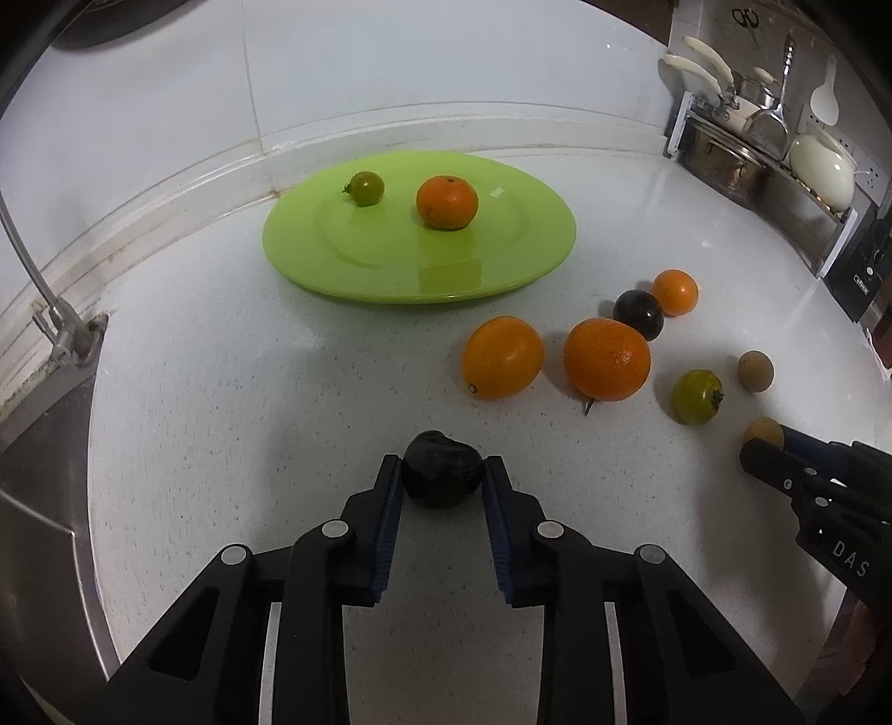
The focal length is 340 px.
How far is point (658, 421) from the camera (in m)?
0.14
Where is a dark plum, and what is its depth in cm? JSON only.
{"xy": [639, 314], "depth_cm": 15.5}
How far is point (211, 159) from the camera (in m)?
0.21
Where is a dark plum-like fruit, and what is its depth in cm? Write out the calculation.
Position in the image: (441, 469)
Opposite edges: (402, 455), (476, 490)
Size in the image = sqrt((476 - 402)**2 + (490 - 455)**2) = 82 px
Physical size ~ 2.7 cm
Depth = focal length * physical size / size in the image = 340 * 2.7 / 82 = 11.2 cm
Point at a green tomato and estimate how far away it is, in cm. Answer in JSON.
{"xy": [697, 396], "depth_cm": 12.7}
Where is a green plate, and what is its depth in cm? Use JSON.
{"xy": [418, 267], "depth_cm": 18.7}
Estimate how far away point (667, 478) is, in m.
0.12
